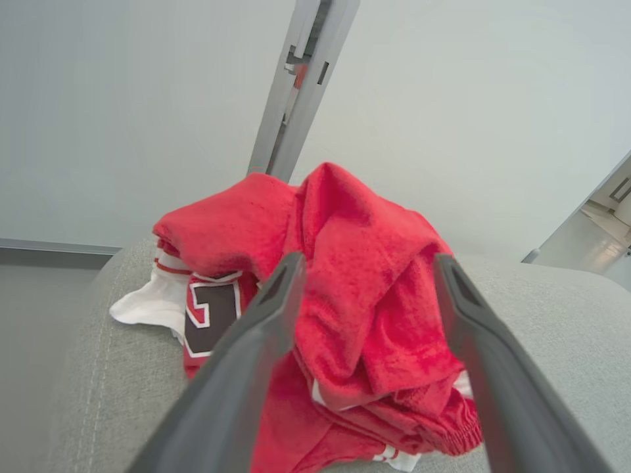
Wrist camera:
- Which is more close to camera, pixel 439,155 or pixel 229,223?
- Pixel 229,223.
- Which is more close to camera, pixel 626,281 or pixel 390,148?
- Pixel 390,148.
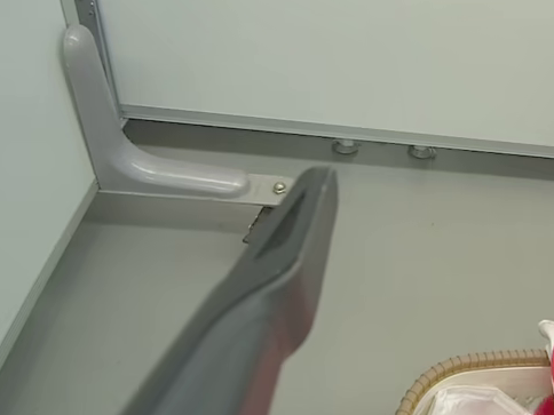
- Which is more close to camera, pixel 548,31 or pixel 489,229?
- Pixel 548,31.
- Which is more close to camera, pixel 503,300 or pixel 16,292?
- Pixel 16,292.
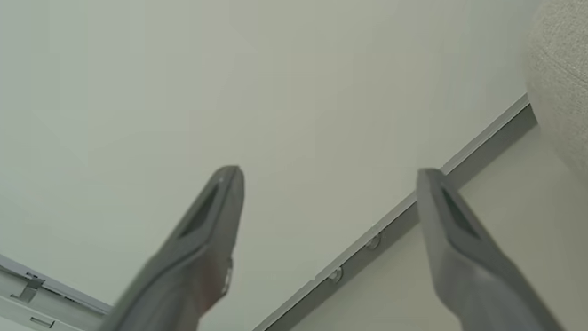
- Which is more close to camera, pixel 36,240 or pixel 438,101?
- Pixel 438,101.
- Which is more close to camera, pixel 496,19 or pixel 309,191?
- Pixel 496,19.
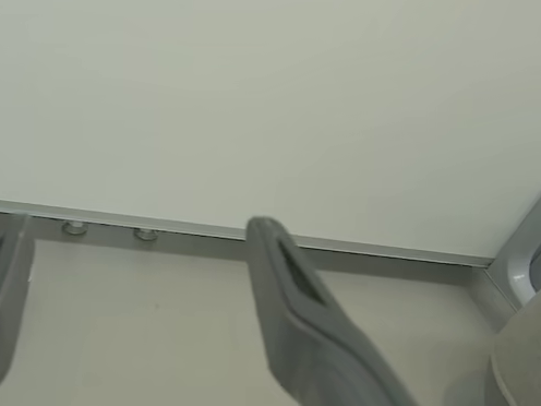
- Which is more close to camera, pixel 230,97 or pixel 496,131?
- Pixel 230,97.
